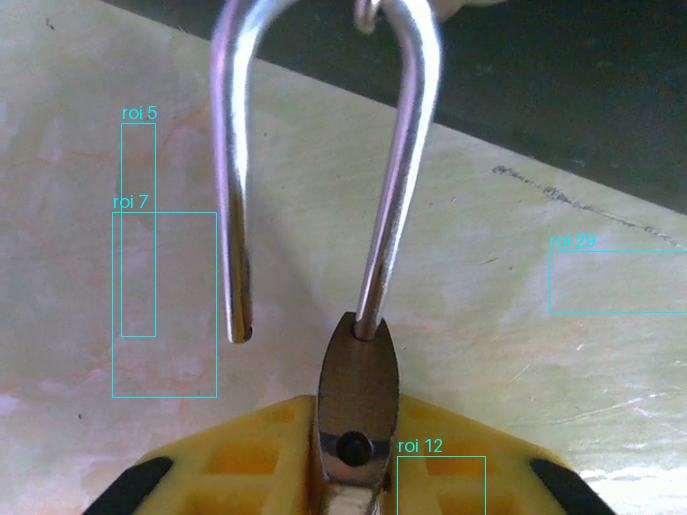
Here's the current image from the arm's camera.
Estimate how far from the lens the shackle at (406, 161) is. Approximately 0.063 m.
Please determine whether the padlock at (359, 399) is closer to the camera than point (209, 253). Yep.
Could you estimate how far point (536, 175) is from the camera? Approximately 0.088 m.
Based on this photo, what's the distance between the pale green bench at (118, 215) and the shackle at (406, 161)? Approximately 0.083 m.
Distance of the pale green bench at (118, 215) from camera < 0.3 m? Yep.
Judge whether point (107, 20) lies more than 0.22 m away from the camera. Nope.
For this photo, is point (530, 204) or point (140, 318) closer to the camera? Point (530, 204).
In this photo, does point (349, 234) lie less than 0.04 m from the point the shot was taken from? Nope.
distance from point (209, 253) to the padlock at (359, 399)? Approximately 0.054 m.
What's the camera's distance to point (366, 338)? Approximately 0.080 m.
